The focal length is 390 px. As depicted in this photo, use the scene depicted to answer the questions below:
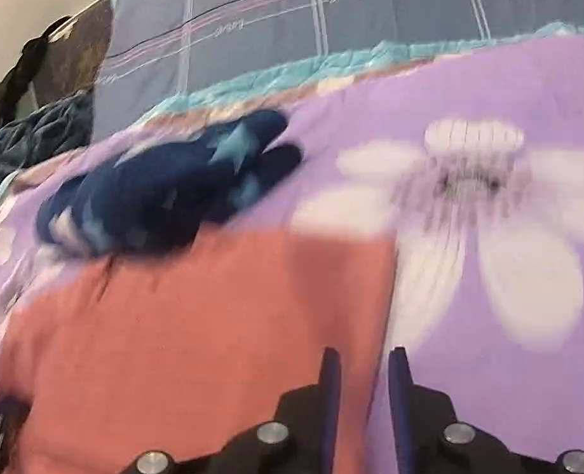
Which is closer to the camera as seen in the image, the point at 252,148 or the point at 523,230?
the point at 523,230

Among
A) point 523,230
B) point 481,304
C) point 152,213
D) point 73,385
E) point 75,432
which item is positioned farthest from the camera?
point 152,213

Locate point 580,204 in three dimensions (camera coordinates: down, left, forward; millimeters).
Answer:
(-22, -174, 190)

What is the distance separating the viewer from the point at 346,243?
226 mm

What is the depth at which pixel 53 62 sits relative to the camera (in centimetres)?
103.5

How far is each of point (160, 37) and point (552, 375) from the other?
980 millimetres

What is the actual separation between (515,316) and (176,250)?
252mm

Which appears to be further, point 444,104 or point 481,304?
point 444,104

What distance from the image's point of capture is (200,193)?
0.32 m

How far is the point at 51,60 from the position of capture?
1.03 metres

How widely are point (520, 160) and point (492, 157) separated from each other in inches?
0.90

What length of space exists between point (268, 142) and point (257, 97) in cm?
33.1

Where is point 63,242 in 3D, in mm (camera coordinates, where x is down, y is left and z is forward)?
(3, 295, 438)

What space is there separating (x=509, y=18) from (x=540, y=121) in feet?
1.47

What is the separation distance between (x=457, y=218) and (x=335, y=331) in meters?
0.10

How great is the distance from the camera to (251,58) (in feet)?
2.42

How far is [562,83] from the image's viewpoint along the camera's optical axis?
1.071ft

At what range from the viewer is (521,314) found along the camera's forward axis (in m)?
0.15

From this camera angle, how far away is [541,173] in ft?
0.78

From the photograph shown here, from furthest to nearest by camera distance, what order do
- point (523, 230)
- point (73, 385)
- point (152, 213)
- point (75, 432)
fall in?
point (152, 213) → point (73, 385) → point (75, 432) → point (523, 230)

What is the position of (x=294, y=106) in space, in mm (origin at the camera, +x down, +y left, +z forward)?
(-208, 1, 601)

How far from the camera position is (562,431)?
10.9cm
